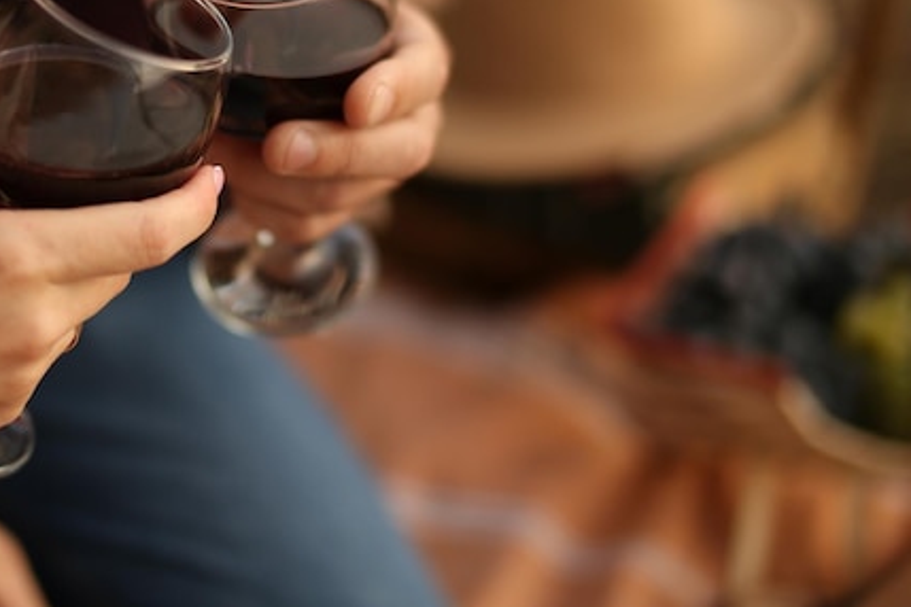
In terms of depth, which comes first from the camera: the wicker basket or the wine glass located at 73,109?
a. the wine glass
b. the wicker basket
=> a.
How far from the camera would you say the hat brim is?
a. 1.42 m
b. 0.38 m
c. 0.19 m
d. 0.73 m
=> a.
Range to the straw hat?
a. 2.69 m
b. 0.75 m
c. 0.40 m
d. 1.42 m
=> d.
